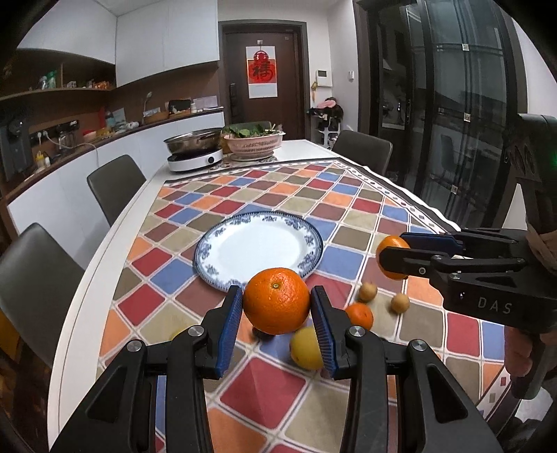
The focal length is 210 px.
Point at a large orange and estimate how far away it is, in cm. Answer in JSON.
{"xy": [275, 294], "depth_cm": 10.6}
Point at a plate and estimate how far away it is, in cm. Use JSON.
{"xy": [246, 244], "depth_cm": 38.2}
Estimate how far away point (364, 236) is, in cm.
38.9
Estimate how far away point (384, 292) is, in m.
0.275
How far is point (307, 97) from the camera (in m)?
2.033
